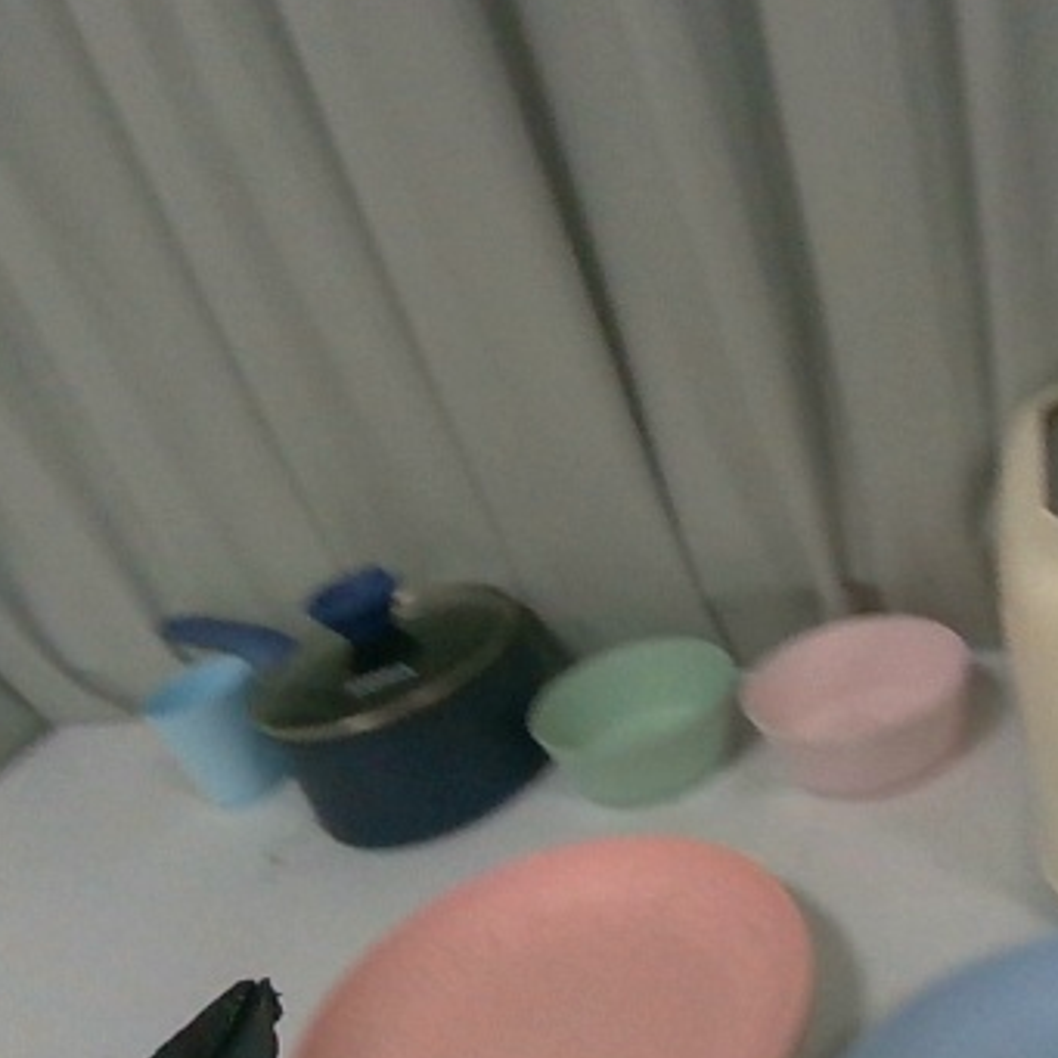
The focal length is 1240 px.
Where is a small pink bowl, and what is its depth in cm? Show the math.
Location: (854, 696)
Endpoints: (743, 705), (963, 705)
Size in pixels = 963 - 743 = 220 px
True size ≈ 11.5 cm
Distance from the camera = focal length · true size / size in pixels = 1240 · 11.5 / 220 = 64.8 cm
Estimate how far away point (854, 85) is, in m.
0.533
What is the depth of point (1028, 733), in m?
0.481
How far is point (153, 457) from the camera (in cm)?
80.1
